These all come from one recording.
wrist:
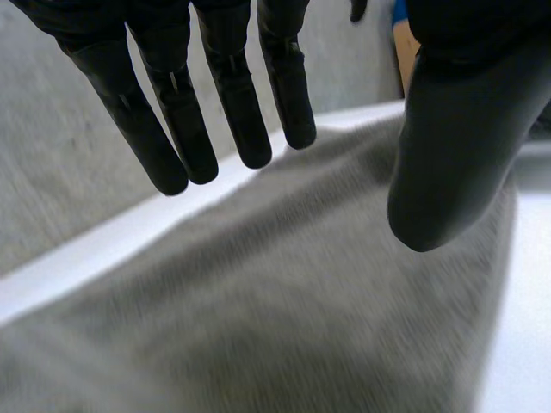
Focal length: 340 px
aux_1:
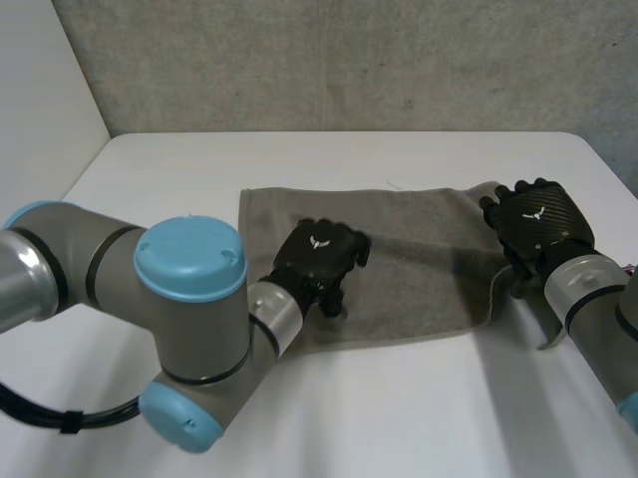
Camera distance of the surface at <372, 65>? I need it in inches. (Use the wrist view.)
45.3 in
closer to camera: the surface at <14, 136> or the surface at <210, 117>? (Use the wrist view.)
the surface at <14, 136>
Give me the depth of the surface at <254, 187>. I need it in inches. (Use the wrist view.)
16.8 in
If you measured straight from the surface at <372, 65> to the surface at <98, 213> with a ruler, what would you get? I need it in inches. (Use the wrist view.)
38.6 in
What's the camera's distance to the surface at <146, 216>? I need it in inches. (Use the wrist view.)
21.2 in
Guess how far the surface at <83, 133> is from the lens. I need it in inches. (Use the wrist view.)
23.4 in
